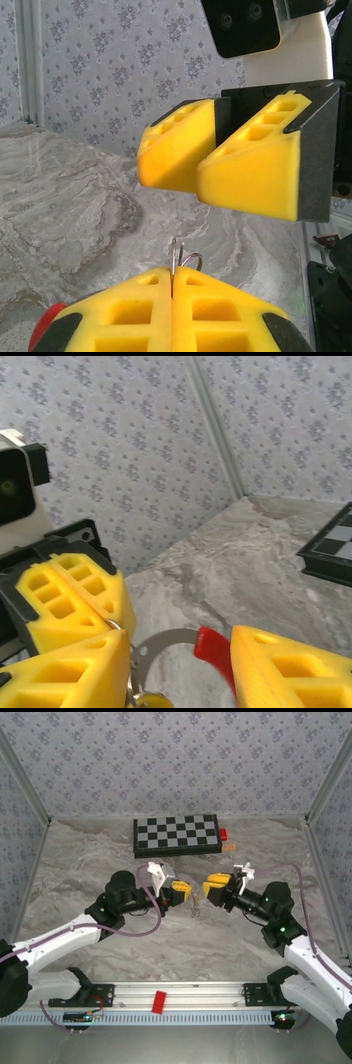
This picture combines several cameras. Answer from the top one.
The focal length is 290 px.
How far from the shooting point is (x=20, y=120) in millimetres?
779

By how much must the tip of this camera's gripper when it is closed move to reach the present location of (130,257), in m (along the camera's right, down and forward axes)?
(-0.067, 0.090, 0.346)

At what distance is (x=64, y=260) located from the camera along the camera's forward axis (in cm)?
40.9

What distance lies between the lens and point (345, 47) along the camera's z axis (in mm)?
192

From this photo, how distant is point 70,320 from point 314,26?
0.553 feet

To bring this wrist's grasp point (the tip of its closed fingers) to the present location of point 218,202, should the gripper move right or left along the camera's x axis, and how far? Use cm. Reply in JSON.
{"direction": "right", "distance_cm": 1.8}

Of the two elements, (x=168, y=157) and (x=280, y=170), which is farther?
(x=168, y=157)

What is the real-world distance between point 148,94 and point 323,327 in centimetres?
56.9

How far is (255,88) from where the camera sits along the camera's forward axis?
0.542 feet

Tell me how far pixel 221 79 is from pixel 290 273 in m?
0.411

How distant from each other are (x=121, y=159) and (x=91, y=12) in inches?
13.40

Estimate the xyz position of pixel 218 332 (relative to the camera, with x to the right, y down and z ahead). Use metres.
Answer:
(0.009, 0.032, 0.058)

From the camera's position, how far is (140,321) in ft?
0.235

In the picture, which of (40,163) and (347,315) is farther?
(40,163)

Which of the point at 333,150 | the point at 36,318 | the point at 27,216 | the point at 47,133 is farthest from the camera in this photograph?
the point at 47,133

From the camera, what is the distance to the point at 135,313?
0.072m

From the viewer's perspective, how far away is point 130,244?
46.1cm

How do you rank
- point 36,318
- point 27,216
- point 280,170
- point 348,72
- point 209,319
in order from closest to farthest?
point 209,319 < point 280,170 < point 348,72 < point 36,318 < point 27,216

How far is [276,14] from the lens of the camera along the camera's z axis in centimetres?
14.2

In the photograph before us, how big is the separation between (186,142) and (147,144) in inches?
0.78

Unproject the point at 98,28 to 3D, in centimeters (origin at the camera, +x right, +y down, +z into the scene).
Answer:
(-18.0, -34.1, 65.5)

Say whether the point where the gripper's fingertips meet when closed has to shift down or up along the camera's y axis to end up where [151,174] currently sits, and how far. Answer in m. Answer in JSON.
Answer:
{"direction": "up", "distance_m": 0.036}

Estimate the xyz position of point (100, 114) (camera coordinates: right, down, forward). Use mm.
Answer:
(-201, -162, 757)

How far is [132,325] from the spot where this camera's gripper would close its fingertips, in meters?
0.035

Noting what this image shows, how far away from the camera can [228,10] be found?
0.504 ft

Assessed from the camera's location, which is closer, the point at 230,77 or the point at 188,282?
the point at 188,282
